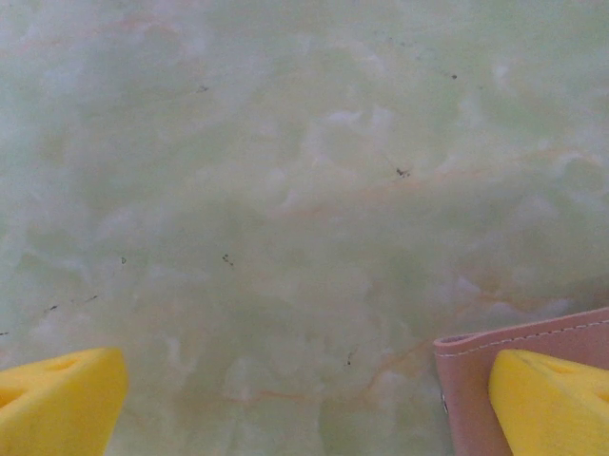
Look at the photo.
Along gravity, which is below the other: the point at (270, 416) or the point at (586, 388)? point at (270, 416)
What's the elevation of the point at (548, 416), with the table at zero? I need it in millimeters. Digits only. 27
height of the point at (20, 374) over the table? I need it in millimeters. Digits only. 28
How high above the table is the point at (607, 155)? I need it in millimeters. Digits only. 0
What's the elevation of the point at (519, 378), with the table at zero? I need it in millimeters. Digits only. 18
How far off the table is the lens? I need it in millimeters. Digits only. 102
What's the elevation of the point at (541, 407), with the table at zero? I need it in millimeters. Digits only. 25
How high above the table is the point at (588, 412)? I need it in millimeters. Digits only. 38
